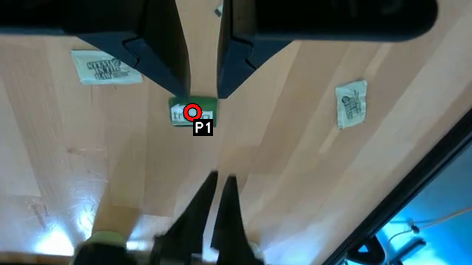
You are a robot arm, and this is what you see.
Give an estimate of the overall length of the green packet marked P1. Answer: 5.3 centimetres
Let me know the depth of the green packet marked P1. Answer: 26.9 centimetres
